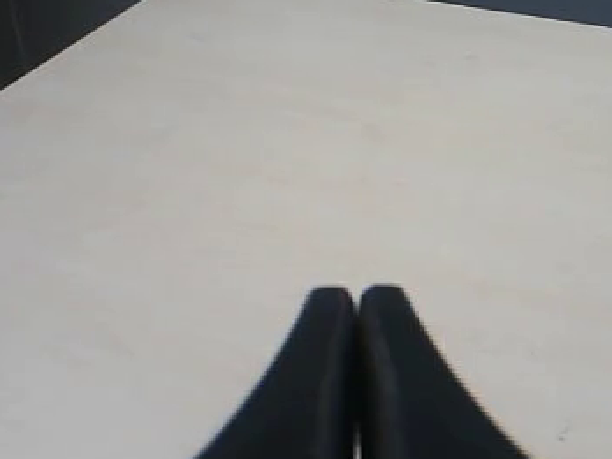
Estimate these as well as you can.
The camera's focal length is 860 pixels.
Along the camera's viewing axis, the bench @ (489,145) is 53.9 centimetres out.
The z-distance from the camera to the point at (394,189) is 50.0 centimetres.
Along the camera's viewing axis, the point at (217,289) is 42.9 centimetres out.
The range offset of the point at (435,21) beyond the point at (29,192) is 19.8 centimetres.
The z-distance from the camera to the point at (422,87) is 60.1 centimetres.
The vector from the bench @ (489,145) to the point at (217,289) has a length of 21.0 centimetres.
